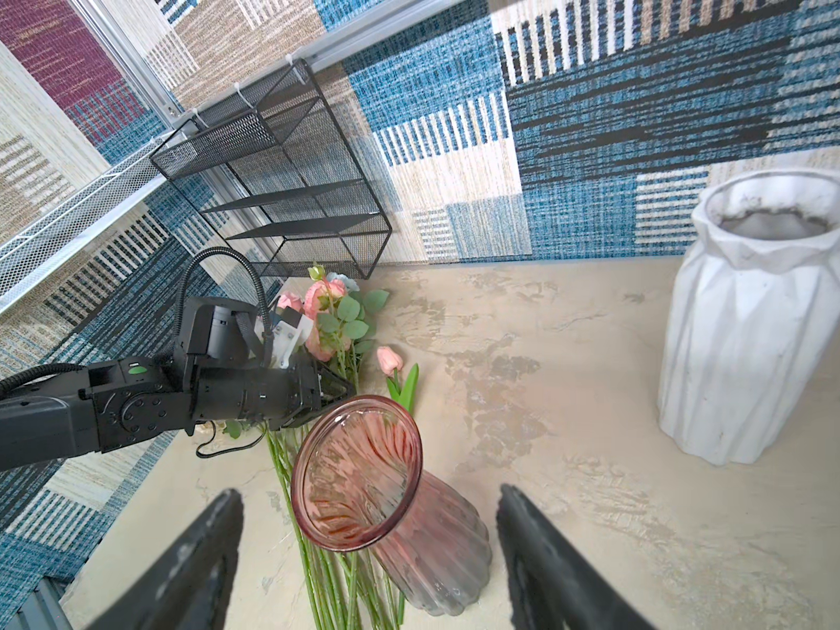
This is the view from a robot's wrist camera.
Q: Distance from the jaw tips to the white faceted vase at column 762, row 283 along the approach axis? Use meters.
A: 0.129 meters
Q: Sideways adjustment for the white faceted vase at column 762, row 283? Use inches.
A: right: 8.9 inches
